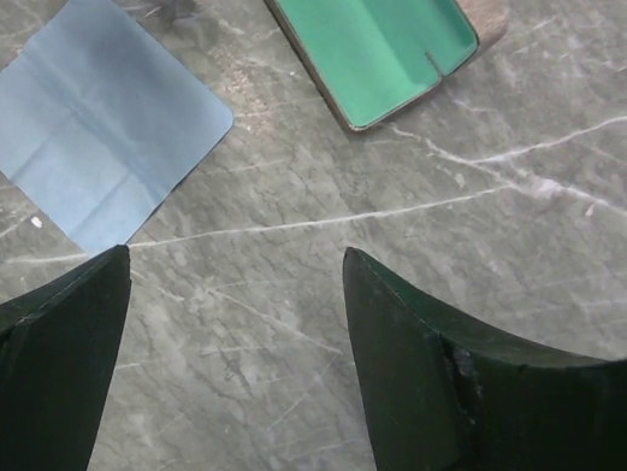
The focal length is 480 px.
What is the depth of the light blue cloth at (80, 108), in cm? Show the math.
Real span ≈ 13.7 cm
Endpoints: (21, 53), (168, 190)
Span in the image = √((168 - 21)² + (190 - 53)²) = 201 px
Distance from the camera = focal length × real span / span in the image = 480 × 13.7 / 201 = 32.7 cm
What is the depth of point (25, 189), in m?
0.312
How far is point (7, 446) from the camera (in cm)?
7.6
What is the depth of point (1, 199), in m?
0.313
